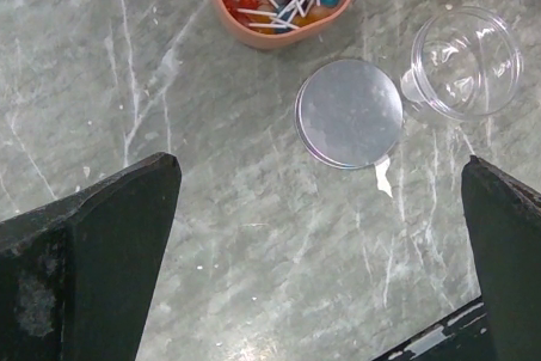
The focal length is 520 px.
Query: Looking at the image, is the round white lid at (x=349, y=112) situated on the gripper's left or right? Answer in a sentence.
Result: Relative to the end effector, the round white lid at (x=349, y=112) falls on the right.
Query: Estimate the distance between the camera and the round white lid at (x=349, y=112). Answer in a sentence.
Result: Relative to the camera, the round white lid at (x=349, y=112) sits at a depth of 39.9 centimeters.
